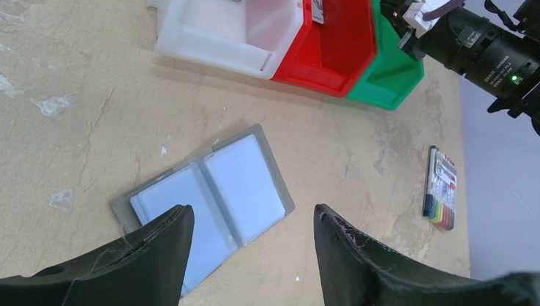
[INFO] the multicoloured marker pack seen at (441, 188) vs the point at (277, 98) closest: point at (277, 98)
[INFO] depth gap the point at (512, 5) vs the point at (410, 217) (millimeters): 172
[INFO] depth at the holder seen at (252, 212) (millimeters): 307
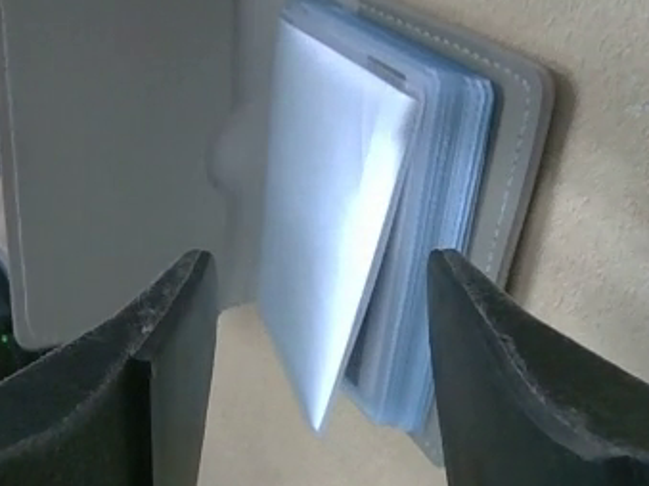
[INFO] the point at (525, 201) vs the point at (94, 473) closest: point at (94, 473)
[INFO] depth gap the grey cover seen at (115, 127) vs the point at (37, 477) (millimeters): 158
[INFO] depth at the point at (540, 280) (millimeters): 178
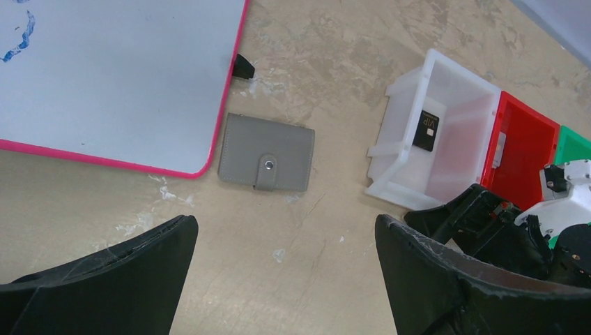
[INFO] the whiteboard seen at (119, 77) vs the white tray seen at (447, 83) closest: whiteboard
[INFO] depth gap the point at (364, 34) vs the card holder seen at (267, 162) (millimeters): 68
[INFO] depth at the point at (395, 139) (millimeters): 364
